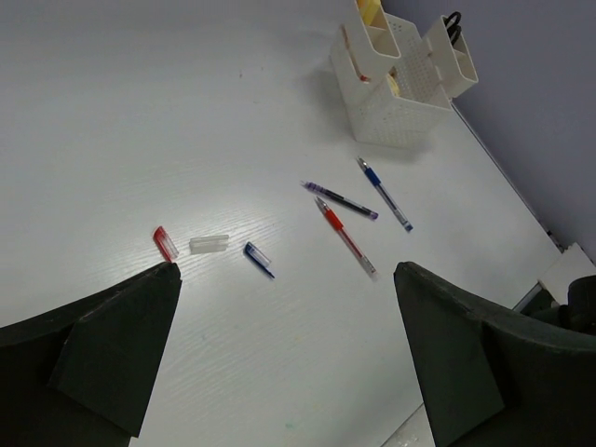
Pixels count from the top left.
Range to the surface at (101, 189), in inches? Return JSON. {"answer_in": 14.7}
Let me know the depth of the surface at (467, 169). Measure in inches. Return JSON. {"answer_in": 27.0}
What is the distance between the camera and the surface at (314, 47), in inches? Return JSON. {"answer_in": 25.4}
Hey, which is nearer the camera, the surface at (533, 423) or the surface at (315, 125)? Return JSON. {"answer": "surface at (533, 423)"}
Where along the depth axis is the surface at (64, 219), counting from the camera, in inches? Return JSON. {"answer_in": 13.6}
How far is the surface at (576, 315) from where the picture was taken, in inches? Return JSON. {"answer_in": 18.1}
